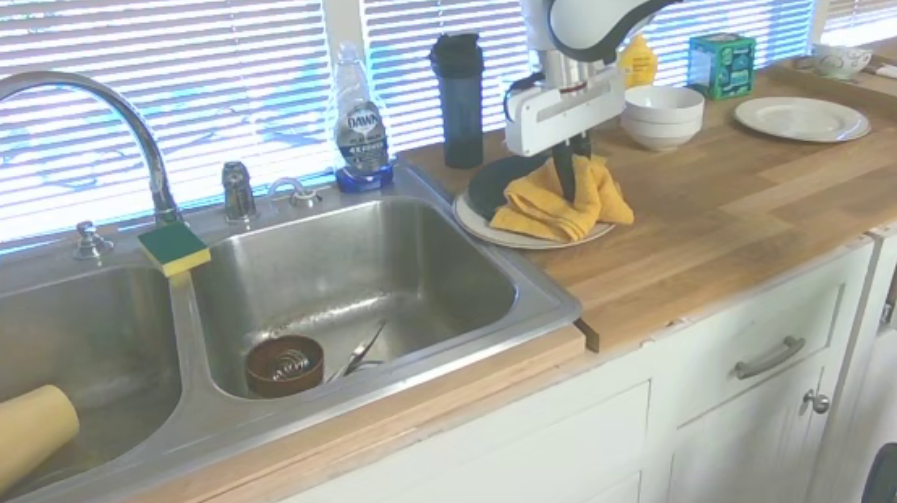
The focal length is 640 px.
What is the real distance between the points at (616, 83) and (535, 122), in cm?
15.4
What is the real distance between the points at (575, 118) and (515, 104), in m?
0.10
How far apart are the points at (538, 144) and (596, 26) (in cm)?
20.3
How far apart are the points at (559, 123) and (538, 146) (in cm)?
4.5
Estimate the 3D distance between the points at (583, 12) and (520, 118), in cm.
17.8
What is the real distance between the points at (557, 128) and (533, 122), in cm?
4.5
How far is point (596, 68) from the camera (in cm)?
84.1
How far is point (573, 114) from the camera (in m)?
0.86
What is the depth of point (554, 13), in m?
0.69
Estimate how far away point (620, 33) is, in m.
0.68
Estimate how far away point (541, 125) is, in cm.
83.0
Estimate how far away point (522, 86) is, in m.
0.81
